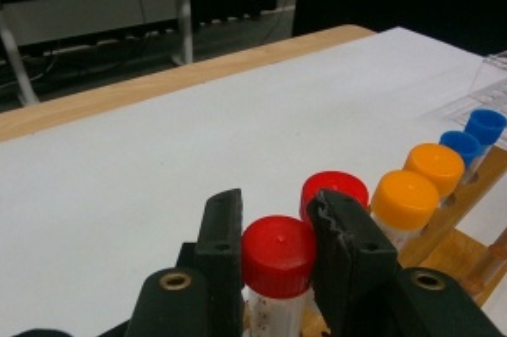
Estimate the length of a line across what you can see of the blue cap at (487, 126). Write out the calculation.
Real size ≈ 1.6 cm
Opposite edges: (471, 114), (499, 135)
Apparent size = √((499 − 471)² + (135 − 114)²) = 35 px
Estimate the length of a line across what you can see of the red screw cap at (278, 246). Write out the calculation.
Real size ≈ 1.9 cm
Opposite edges: (278, 215), (278, 297)
Apparent size = 297 − 215 = 82 px
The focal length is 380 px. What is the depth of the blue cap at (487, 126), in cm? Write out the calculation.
Distance = focal length × real size / apparent size = 380 × 1.6 / 35 = 17.4 cm
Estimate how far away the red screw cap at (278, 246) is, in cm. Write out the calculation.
Distance = focal length × real size / apparent size = 380 × 1.9 / 82 = 8.8 cm
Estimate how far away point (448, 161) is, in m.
0.145
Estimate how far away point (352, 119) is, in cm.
41.5
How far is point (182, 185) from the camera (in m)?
0.322
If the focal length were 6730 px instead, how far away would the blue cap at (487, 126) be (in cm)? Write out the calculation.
Distance = focal length × real size / apparent size = 6730 × 1.6 / 35 = 307.7 cm
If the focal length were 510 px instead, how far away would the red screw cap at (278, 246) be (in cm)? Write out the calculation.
Distance = focal length × real size / apparent size = 510 × 1.9 / 82 = 11.8 cm
